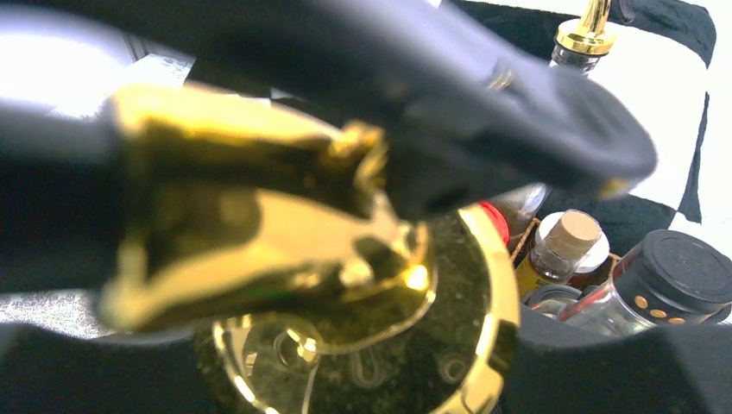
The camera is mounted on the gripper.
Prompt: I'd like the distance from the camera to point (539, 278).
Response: Roughly 29.9 centimeters.

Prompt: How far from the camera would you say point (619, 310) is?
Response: The depth is 14.4 centimeters.

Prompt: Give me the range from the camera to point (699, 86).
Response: About 37.3 centimeters from the camera.

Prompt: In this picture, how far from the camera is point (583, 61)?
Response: 23.2 centimeters, roughly.

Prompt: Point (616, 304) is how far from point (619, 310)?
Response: Straight line: 0.3 centimeters.

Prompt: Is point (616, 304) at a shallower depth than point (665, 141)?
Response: Yes

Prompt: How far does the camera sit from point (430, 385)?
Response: Approximately 6.8 centimeters.

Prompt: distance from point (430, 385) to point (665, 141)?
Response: About 41.7 centimeters apart.

